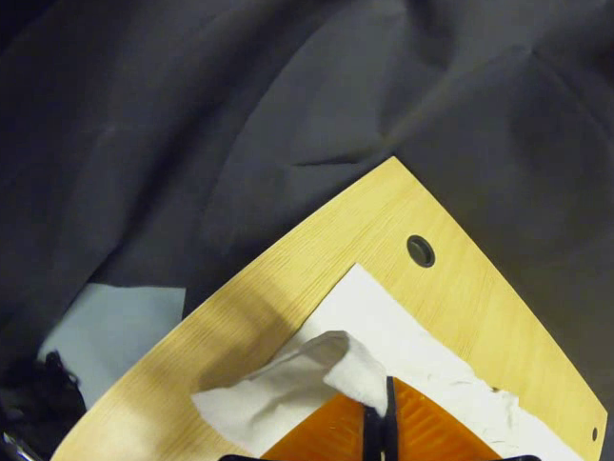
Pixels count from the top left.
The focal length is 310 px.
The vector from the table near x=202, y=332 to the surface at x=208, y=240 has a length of 38.7 centimetres.
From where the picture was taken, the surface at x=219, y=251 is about 60.1 centimetres away.
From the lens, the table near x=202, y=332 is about 23.5 centimetres away.
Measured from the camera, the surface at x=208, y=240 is 59.9 centimetres away.
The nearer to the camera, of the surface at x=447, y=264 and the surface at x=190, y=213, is the surface at x=447, y=264.
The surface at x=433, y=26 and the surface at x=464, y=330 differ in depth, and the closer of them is the surface at x=433, y=26.
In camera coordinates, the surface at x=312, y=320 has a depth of 28.4 centimetres.
